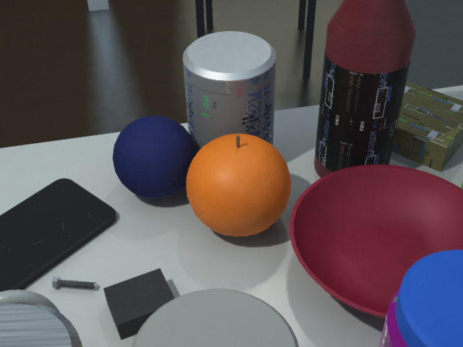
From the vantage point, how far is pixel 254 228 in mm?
441

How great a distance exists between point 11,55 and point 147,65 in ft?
1.831

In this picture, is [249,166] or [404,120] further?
[404,120]

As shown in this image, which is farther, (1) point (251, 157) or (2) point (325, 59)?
(2) point (325, 59)

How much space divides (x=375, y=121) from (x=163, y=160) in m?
0.166

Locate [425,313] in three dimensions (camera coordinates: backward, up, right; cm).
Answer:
(-24.4, -5.7, 7.9)

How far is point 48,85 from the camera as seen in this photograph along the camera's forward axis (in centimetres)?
219.8

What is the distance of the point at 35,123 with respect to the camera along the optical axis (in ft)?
6.634

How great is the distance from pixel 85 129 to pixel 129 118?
0.149m

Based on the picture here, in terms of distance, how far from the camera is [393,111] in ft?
1.530

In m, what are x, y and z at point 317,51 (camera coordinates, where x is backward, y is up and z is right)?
(-2.353, 0.478, 0.339)

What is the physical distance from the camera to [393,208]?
480 millimetres

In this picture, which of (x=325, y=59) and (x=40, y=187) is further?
(x=40, y=187)

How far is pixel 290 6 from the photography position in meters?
2.653

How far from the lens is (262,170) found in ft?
1.408

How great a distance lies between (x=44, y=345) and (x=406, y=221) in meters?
0.303

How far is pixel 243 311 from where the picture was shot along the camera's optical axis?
0.295 meters
